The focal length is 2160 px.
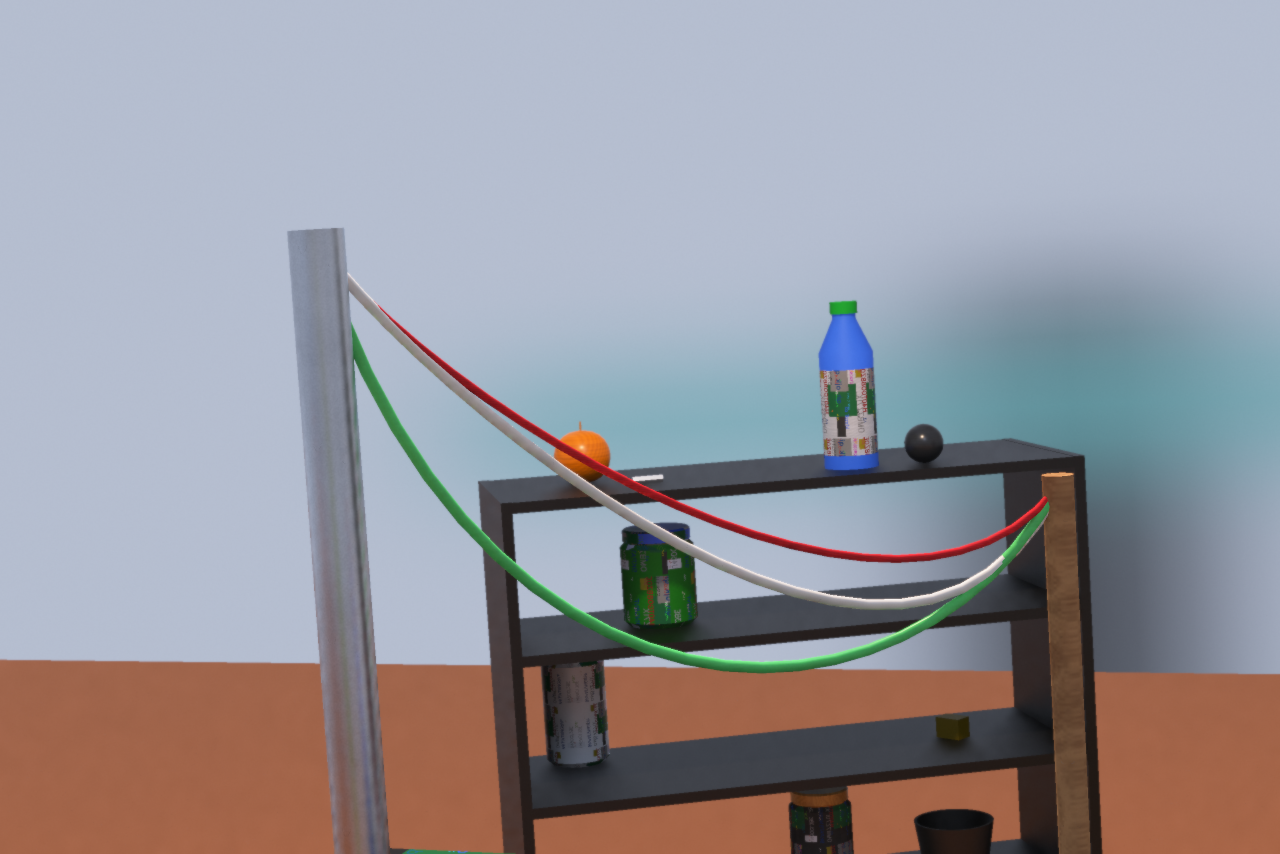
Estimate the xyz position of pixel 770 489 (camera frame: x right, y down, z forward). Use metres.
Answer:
(0.138, 0.066, 2.281)

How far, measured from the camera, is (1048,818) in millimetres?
2505

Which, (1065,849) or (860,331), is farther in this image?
(860,331)

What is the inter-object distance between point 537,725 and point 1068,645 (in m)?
4.116

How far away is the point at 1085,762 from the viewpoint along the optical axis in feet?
2.819

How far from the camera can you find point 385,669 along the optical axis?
18.644ft

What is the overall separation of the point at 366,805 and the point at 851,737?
179.7 cm

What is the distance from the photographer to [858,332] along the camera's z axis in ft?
7.697

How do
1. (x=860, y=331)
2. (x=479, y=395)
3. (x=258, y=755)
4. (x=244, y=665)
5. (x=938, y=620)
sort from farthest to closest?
(x=244, y=665)
(x=258, y=755)
(x=860, y=331)
(x=938, y=620)
(x=479, y=395)

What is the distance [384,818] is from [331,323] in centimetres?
17.2

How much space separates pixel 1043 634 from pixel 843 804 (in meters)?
0.302

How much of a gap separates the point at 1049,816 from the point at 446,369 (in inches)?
74.46

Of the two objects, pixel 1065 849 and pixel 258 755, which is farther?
pixel 258 755

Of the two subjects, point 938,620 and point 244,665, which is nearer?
point 938,620

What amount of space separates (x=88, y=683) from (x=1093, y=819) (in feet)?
12.839

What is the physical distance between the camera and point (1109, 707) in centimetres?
473.1

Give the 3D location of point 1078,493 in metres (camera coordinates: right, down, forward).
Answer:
(0.475, 0.072, 2.340)

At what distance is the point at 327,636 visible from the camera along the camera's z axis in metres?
0.736

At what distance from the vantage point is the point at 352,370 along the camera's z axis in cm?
73.4

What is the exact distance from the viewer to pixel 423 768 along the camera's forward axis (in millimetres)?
4564

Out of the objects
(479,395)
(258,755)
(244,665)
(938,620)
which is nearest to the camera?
(479,395)

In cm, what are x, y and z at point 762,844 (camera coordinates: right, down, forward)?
(21.8, 74.3, 384.0)

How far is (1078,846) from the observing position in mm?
859
